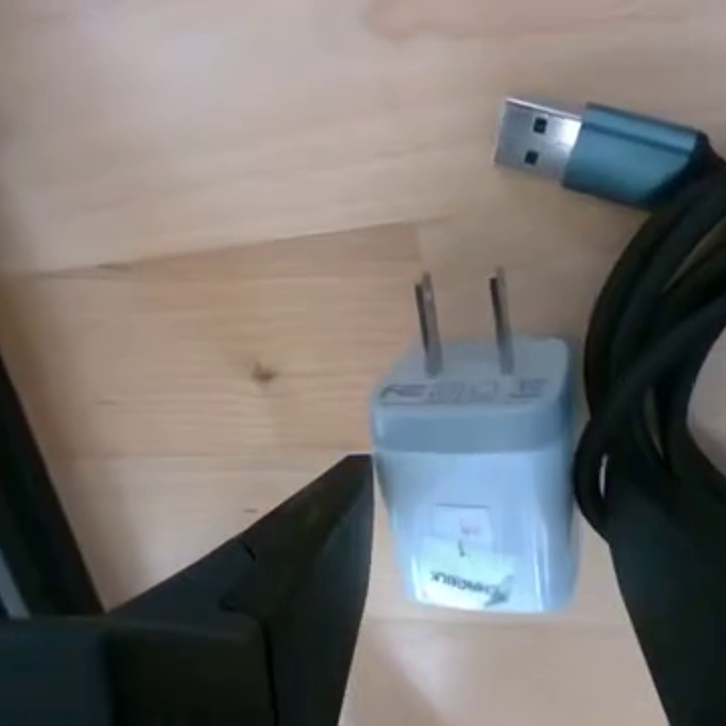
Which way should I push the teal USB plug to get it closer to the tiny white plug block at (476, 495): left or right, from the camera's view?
left

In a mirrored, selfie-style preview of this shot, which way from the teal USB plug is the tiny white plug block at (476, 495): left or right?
right

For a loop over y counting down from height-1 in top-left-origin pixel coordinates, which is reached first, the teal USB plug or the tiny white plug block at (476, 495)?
the tiny white plug block

